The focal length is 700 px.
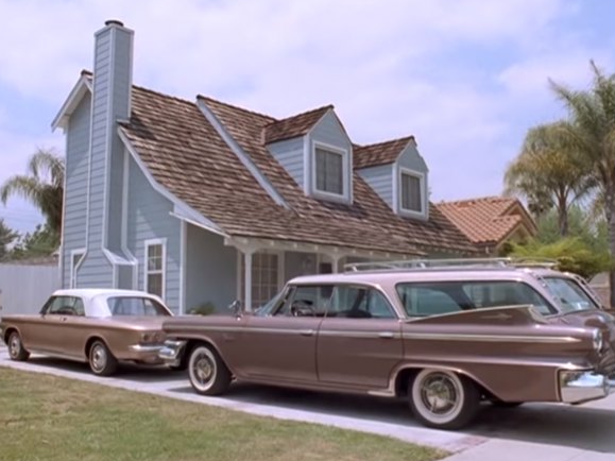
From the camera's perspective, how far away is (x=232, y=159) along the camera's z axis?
17.7 meters

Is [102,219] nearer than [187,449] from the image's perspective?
No

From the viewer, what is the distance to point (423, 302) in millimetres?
8230

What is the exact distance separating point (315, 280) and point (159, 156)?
758 centimetres

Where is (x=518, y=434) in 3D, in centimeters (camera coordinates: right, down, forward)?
(226, 219, 743)

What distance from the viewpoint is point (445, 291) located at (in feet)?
26.7

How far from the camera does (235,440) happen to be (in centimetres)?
665

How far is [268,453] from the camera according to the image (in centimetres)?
621

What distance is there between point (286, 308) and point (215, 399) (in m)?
1.52

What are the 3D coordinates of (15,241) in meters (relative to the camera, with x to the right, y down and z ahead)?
(-15.06, 0.58, 36.43)

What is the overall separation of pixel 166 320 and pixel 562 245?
14751 millimetres

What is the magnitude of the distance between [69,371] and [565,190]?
2061 cm

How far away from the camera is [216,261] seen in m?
15.2

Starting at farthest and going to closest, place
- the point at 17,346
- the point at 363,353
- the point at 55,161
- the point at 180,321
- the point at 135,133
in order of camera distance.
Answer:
the point at 55,161 → the point at 135,133 → the point at 17,346 → the point at 180,321 → the point at 363,353

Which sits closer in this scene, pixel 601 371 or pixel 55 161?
pixel 601 371

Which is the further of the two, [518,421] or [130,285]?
[130,285]

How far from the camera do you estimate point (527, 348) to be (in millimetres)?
7094

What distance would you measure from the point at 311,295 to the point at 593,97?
62.0ft

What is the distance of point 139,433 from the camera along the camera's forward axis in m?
6.75

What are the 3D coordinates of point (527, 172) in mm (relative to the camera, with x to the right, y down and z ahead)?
(8253, -2173, 26111)

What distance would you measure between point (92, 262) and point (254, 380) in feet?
27.0

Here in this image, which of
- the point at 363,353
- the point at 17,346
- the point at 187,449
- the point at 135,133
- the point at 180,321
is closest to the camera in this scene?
the point at 187,449

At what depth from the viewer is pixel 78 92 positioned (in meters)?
16.9
